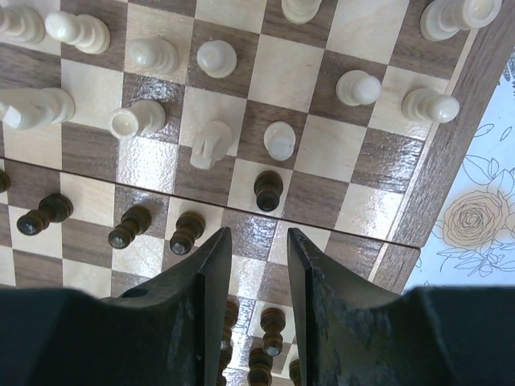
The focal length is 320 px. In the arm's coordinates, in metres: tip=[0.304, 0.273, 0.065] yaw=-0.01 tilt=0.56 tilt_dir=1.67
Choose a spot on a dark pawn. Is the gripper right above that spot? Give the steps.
Dark pawn: pixel (268, 190)
Where the gripper would land: (261, 215)
Offset right in the image: about 0.006 m
Offset up in the image: about 0.022 m
Image right, in the arm's axes = (cos(yaw), sin(yaw)) = (cos(-0.01), sin(-0.01)) = (1.000, -0.010)
Image up, in the arm's axes = (-sin(yaw), cos(yaw)) = (0.010, 1.000)
Move = offset right * image right + offset up * image up = 0.006 * (1.000, -0.010) + 0.022 * (0.010, 1.000) = (0.006, 0.022) m
Goal = tip + move = (0.304, 0.273) + (0.006, 0.022) = (0.310, 0.295) m
Distance to move = sqrt(0.006^2 + 0.022^2) = 0.023 m
Lined up (within 0.02 m)? 0.023 >= 0.02, so no
